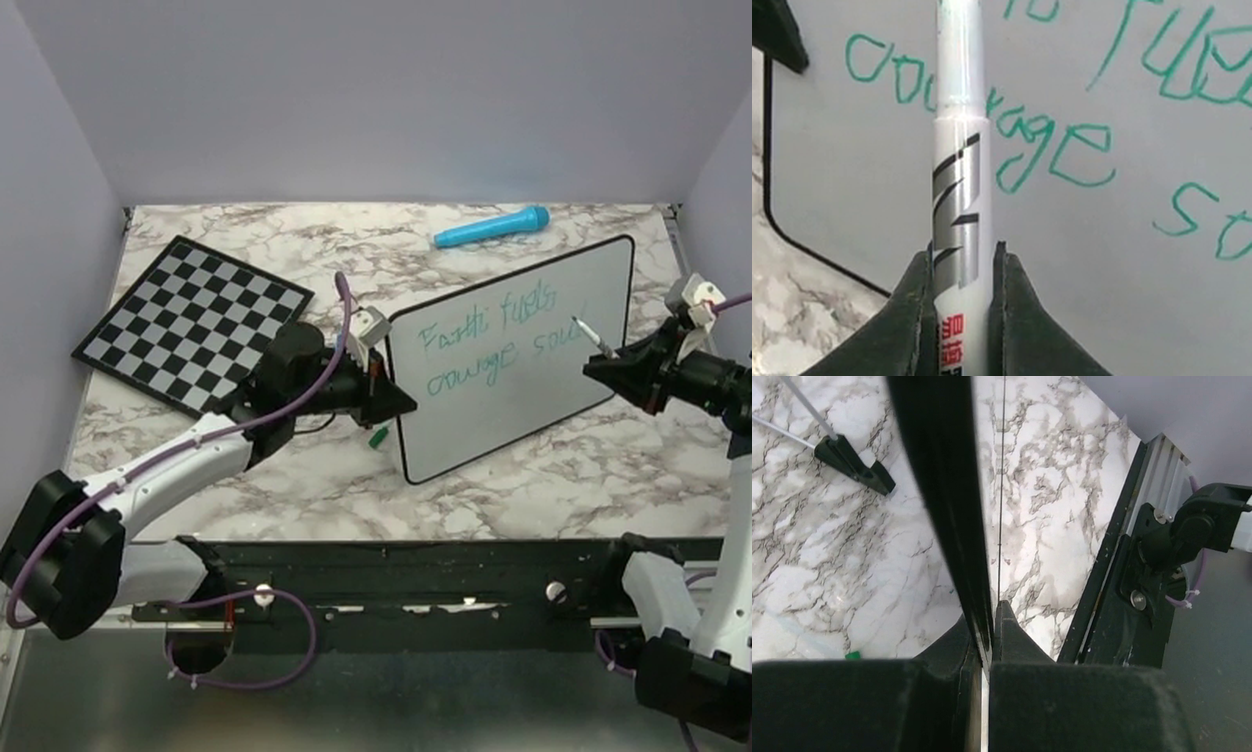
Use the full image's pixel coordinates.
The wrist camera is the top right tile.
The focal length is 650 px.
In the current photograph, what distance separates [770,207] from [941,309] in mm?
367

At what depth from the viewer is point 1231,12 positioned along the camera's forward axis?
0.807 ft

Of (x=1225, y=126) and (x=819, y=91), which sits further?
(x=819, y=91)

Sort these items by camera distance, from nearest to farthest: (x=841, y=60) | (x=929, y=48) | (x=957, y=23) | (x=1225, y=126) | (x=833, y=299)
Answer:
(x=957, y=23)
(x=1225, y=126)
(x=929, y=48)
(x=841, y=60)
(x=833, y=299)

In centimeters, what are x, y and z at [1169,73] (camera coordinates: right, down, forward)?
(7.0, -4.8, 27.0)

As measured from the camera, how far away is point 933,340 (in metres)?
0.09

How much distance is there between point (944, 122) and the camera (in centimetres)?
10.8

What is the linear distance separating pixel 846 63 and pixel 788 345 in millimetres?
220

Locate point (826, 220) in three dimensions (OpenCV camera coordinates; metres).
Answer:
(-0.116, 0.022, 0.426)

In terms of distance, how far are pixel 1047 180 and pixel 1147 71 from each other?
81mm

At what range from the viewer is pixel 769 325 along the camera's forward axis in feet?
1.51

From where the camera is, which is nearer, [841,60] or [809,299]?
[841,60]

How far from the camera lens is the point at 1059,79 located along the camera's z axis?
0.29 metres

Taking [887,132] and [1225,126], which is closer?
[1225,126]

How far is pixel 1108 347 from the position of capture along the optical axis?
0.37 meters

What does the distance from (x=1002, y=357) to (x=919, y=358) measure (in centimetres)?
1.1

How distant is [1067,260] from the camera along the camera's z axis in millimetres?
353

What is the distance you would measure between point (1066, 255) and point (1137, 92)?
0.353 feet

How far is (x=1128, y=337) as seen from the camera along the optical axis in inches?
14.34

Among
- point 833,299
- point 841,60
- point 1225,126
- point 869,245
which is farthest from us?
point 833,299

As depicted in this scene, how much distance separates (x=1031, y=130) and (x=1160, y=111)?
0.214ft

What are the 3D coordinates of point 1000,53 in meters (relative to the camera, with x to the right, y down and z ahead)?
(-0.001, -0.062, 0.299)

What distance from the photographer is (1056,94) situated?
0.982 ft
